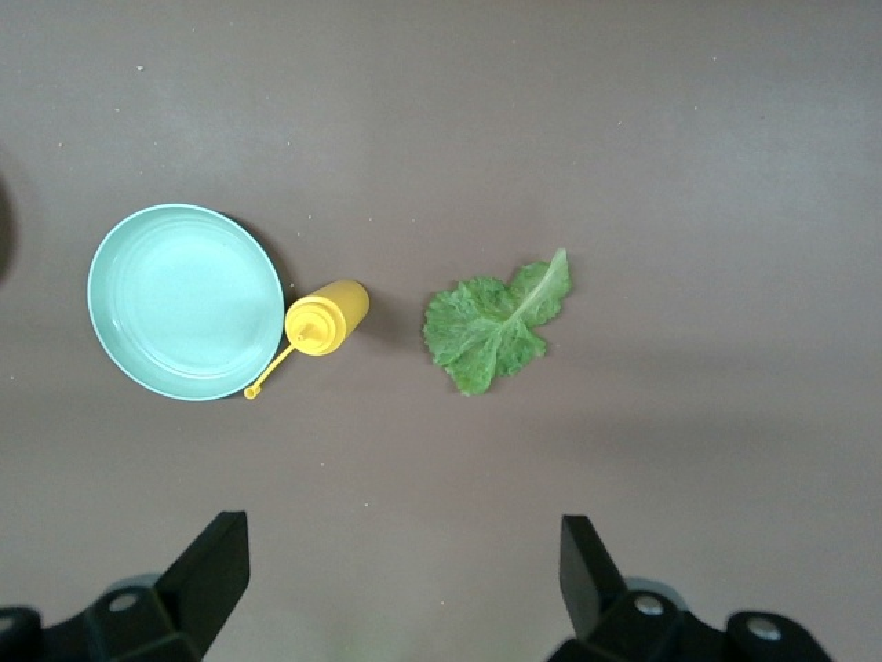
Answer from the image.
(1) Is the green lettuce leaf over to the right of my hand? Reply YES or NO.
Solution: YES
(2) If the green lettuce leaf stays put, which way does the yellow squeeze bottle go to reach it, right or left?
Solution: right
